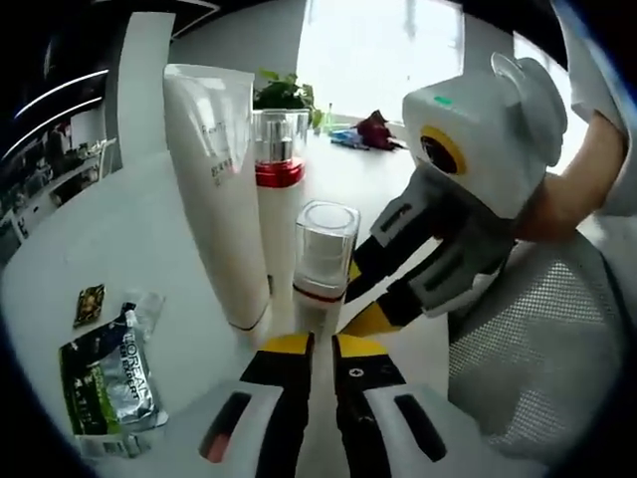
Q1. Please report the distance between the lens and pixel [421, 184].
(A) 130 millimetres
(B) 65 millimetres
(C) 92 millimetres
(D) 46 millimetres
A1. A

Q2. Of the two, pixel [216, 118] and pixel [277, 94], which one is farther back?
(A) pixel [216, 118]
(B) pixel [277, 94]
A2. B

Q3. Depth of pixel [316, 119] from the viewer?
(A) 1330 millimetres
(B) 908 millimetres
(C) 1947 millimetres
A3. B

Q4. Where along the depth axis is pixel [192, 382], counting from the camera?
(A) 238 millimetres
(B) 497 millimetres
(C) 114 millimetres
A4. C

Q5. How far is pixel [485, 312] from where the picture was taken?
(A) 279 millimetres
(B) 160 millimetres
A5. B

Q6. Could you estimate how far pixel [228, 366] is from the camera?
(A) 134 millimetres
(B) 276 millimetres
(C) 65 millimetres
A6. A

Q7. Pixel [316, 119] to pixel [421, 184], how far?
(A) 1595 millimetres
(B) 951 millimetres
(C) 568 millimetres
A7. B

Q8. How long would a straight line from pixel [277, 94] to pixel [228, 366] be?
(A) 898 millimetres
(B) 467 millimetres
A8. A

